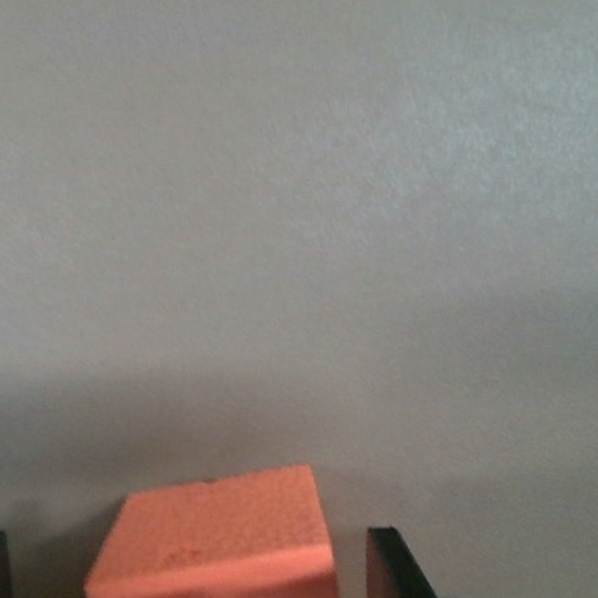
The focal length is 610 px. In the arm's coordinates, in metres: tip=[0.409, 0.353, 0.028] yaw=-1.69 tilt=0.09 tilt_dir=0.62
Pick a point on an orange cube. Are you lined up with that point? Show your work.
Orange cube: pixel (212, 579)
Spot straight below the gripper: (189, 539)
Offset right in the picture ≈ 0.008 m
Offset up in the picture ≈ 0.001 m
Picture right, in the arm's axes = (cos(yaw), sin(yaw)) = (cos(-1.69), sin(-1.69)) = (-0.119, -0.993)
Picture up, in the arm's axes = (-sin(yaw), cos(yaw)) = (0.993, -0.119)
Move = offset right × picture right + offset up × picture up = 0.008 × (-0.119, -0.993) + 0.001 × (0.993, -0.119) = (0.000, -0.008) m
New position = tip + move = (0.409, 0.353) + (0.000, -0.008) = (0.409, 0.345) m
Length of the move = √(0.000² + (-0.008)²) = 0.008 m
Lined up (within 0.02 m)? 0.008 < 0.02, so yes
